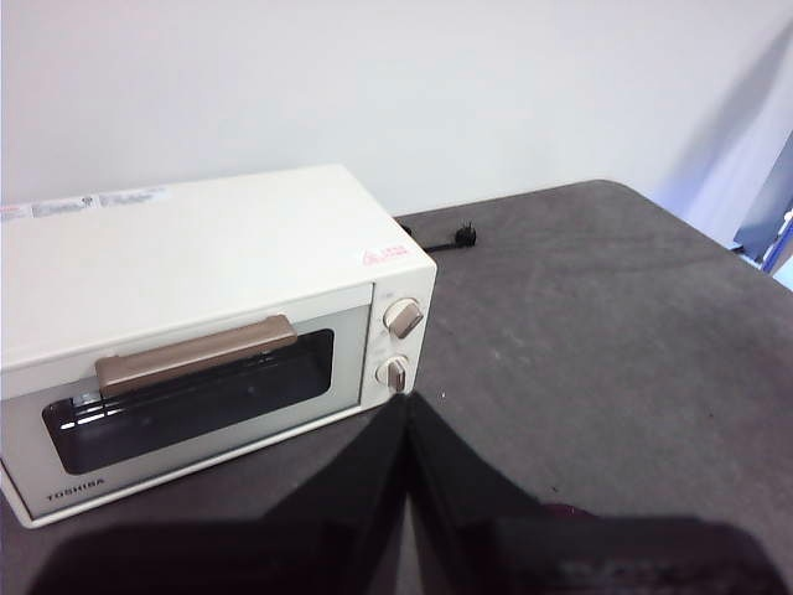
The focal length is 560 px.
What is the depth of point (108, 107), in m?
0.646
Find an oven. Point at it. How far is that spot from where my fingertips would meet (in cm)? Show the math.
Where the fingertips would meet: at (410, 433), depth ≈ 12.3 cm
Oven: at (210, 322), depth ≈ 41.1 cm
Ahead = object depth − fingertip depth = 41.1 − 12.3 = 28.8 cm
Right of the fingertips ≈ -14.4 cm
Down from the fingertips ≈ -1.2 cm
Total distance = √(ahead² + right² + down²) = √(28.8² + (-14.4)² + (-1.2)²) = 32.2 cm
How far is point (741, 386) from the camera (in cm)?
72.8
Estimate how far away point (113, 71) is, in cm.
62.5
